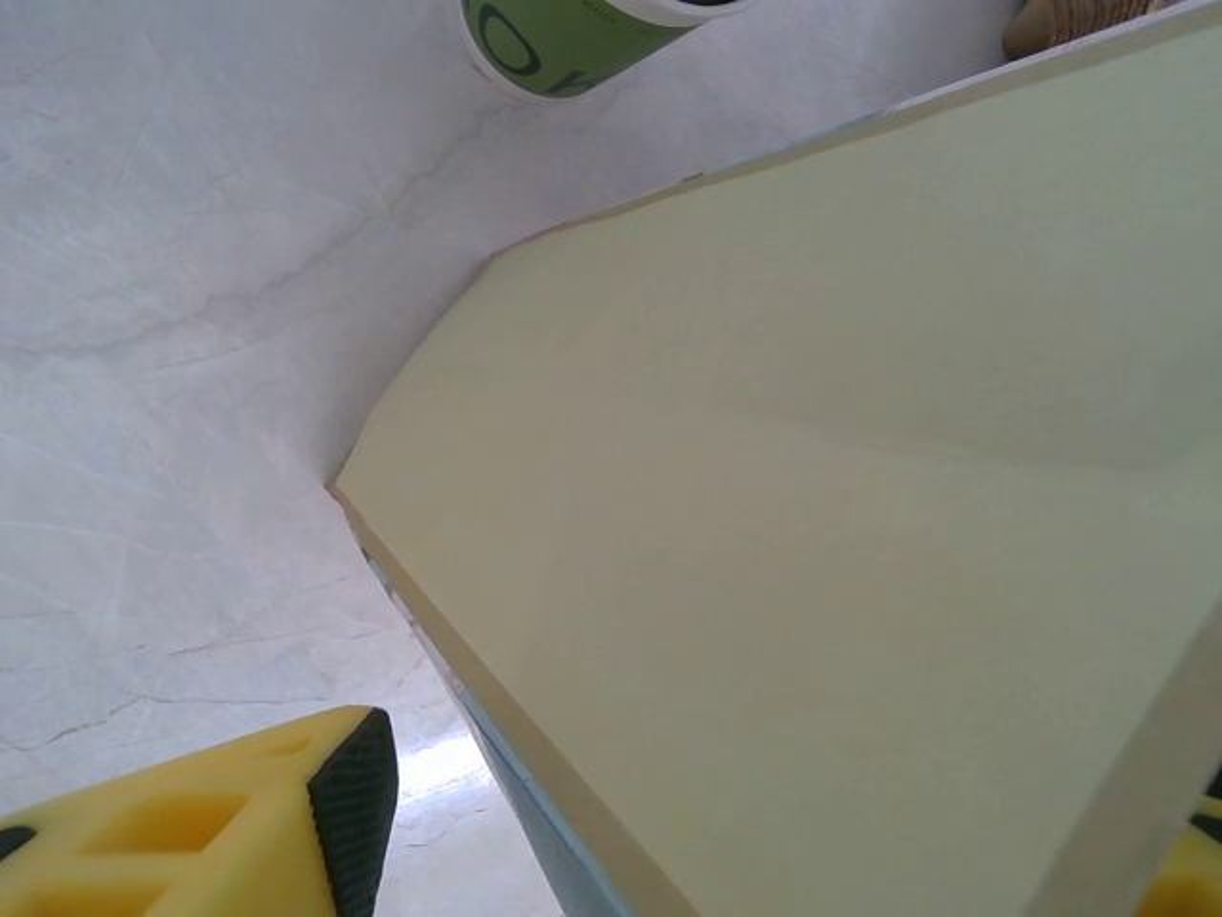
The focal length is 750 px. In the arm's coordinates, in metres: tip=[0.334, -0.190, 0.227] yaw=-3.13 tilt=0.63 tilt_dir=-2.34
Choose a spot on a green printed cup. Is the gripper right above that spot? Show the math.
Green printed cup: pixel (545, 48)
Spot straight below the gripper: (346, 545)
Offset right in the image ≈ 0.058 m
Offset up in the image ≈ 0.169 m
Image right, in the arm's axes = (cos(yaw), sin(yaw)) = (cos(-3.13), sin(-3.13)) = (-1.000, -0.012)
Image up, in the arm's axes = (-sin(yaw), cos(yaw)) = (0.012, -1.000)
Move = offset right × image right + offset up × image up = 0.058 × (-1.000, -0.012) + 0.169 × (0.012, -1.000) = (-0.056, -0.170) m
Goal = tip + move = (0.334, -0.190) + (-0.056, -0.170) = (0.278, -0.360) m
Length of the move = √((-0.056)² + (-0.170)²) = 0.179 m
Lined up (within 0.02 m)? 0.179 ≥ 0.02, so no
